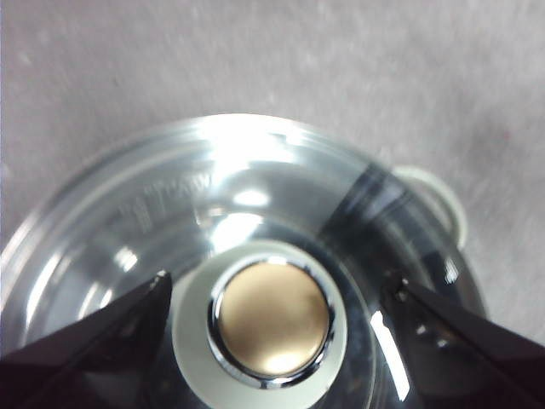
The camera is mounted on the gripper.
1. How wide is the knob at column 271, row 328, so I know how far to open the claw?
That'd be about 3.9 cm.
